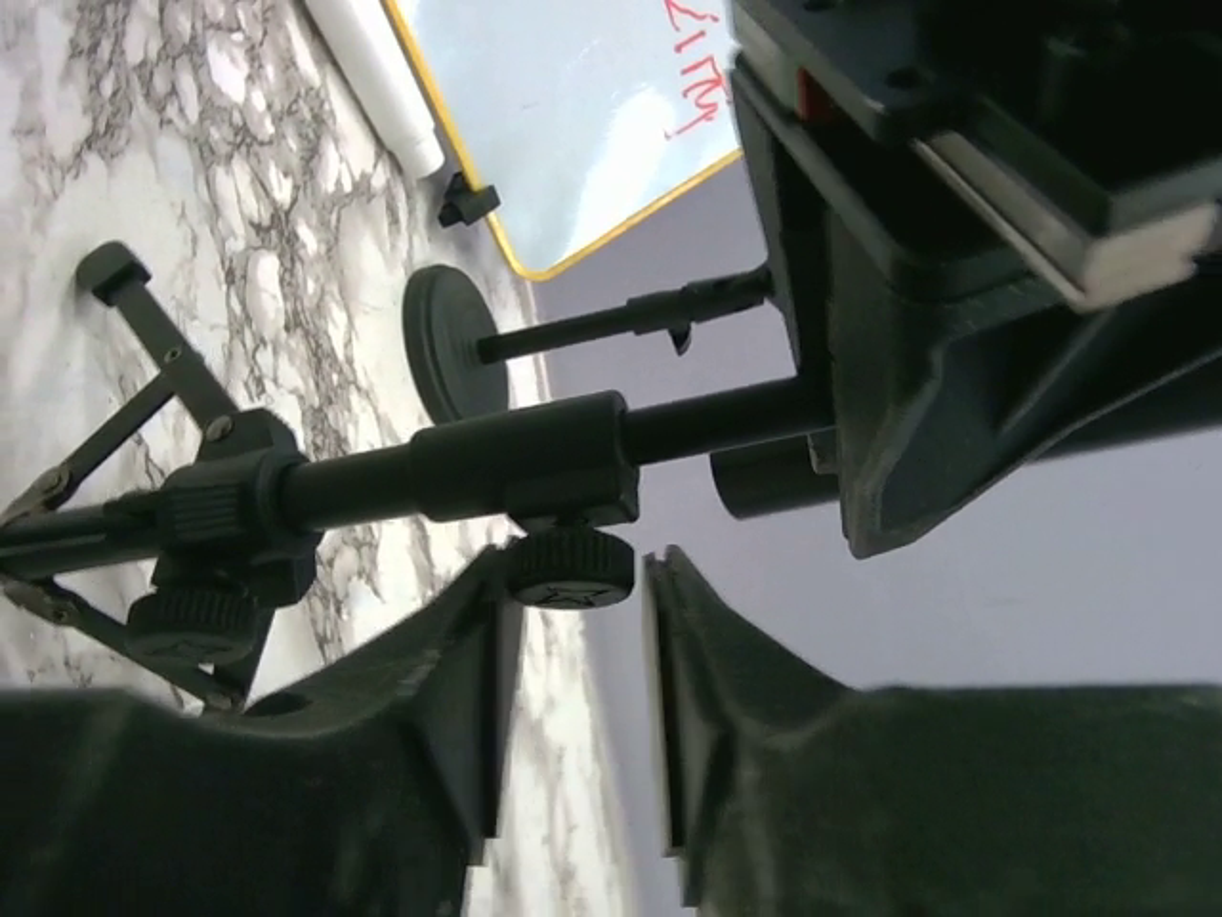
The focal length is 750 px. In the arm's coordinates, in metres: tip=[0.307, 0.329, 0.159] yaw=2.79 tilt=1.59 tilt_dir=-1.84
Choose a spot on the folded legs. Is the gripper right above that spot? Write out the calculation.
Folded legs: at (144, 314)
Where the gripper would land: (9, 665)
Gap right in the picture ≈ -0.043 m (measured parallel to the ground, though from here the point appears right of the landing spot)
Gap up in the picture ≈ 0.071 m
Picture right, in the arm's axes = (cos(yaw), sin(yaw)) = (cos(2.79), sin(2.79)) = (-0.939, 0.344)
Picture up, in the arm's axes = (-sin(yaw), cos(yaw)) = (-0.344, -0.939)
Move = gap right × picture right + gap up × picture up = -0.043 × (-0.939, 0.344) + 0.071 × (-0.344, -0.939) = (0.016, -0.081) m
New position = tip + move = (0.307, 0.329) + (0.016, -0.081) = (0.323, 0.248) m
Distance to move = √(0.016² + (-0.081)²) = 0.083 m
Lined up (within 0.02 m)? 0.083 ≥ 0.02, so no
